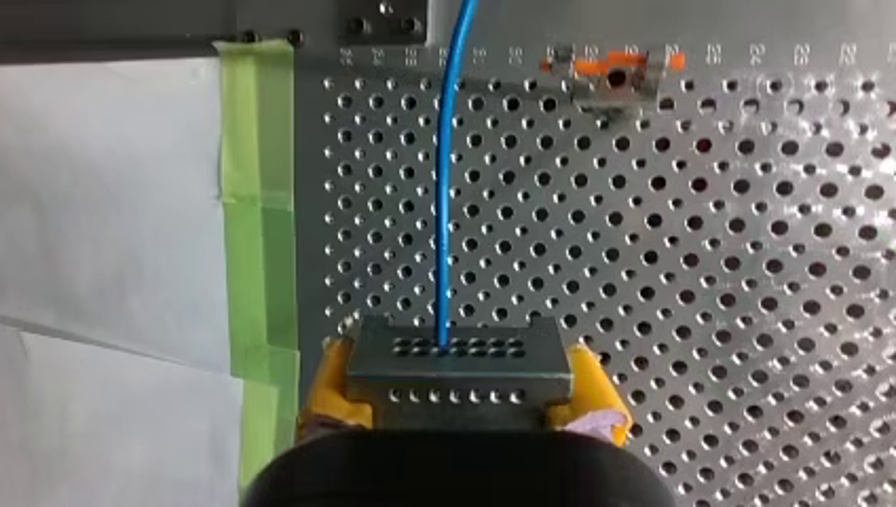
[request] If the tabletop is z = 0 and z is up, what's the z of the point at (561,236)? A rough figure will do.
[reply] 0 in
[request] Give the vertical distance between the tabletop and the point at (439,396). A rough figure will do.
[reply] 10 in
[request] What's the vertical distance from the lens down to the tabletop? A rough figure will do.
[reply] 14 in
